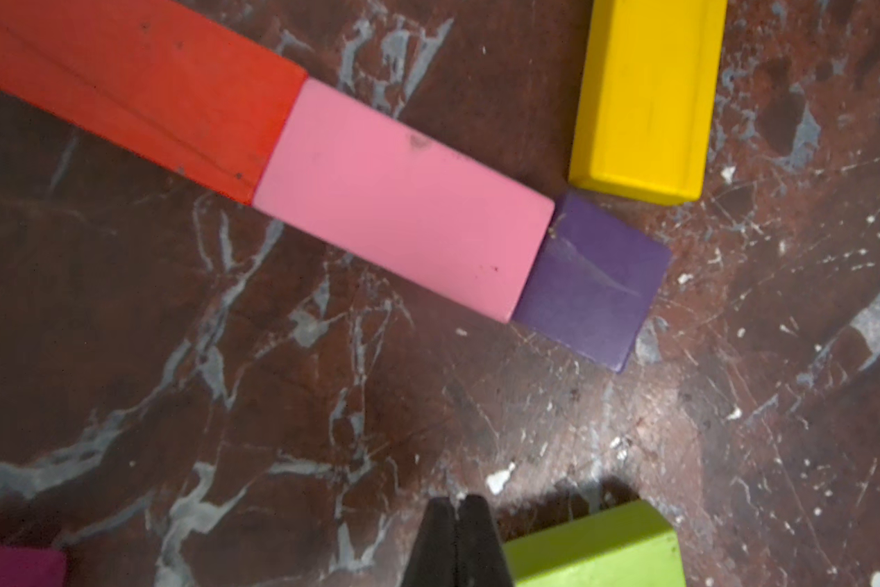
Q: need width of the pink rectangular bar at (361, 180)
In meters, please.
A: about 0.03 m
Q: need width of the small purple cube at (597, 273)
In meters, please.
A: about 0.03 m
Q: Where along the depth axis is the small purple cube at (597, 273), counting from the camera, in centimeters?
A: about 11 cm
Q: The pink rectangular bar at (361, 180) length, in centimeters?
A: about 6 cm
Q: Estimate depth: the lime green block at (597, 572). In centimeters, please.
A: about 11 cm
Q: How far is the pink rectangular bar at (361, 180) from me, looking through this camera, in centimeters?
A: about 10 cm
